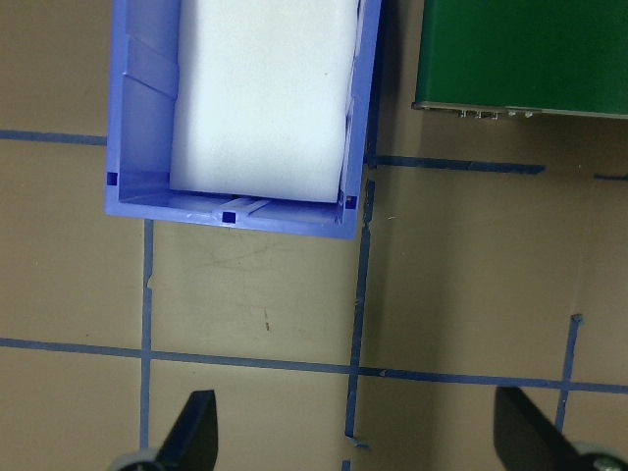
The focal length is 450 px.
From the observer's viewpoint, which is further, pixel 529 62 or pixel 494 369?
pixel 494 369

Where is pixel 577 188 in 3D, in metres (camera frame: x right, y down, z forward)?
(0.278, -0.050, 0.486)

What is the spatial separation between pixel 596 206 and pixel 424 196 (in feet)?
0.603

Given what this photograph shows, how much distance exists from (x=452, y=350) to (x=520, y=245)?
0.458 feet

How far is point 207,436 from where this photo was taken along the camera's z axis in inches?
5.10

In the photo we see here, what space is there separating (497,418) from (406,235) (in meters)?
0.369

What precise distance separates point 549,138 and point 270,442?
0.465 metres

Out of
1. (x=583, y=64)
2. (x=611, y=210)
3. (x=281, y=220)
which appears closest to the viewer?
(x=281, y=220)

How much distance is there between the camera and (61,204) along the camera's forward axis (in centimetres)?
51.2

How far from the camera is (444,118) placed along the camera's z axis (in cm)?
48.0

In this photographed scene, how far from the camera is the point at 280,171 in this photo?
1.530 feet

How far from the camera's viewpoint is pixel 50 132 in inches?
19.72

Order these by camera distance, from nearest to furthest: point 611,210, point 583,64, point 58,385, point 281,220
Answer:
point 281,220 → point 583,64 → point 611,210 → point 58,385

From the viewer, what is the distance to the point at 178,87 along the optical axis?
0.457 m

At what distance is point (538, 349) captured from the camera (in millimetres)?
513

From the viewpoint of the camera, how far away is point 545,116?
18.75 inches

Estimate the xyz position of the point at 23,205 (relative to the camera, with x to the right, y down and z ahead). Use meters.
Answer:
(-0.335, -0.034, 0.514)

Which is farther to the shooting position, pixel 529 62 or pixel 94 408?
pixel 94 408

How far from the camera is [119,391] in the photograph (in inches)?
21.31

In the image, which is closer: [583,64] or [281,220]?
[281,220]

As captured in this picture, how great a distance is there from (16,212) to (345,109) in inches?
15.33

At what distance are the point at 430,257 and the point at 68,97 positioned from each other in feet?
1.423

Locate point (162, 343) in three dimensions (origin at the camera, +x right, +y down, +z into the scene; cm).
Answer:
(-18.2, 12.6, 53.0)
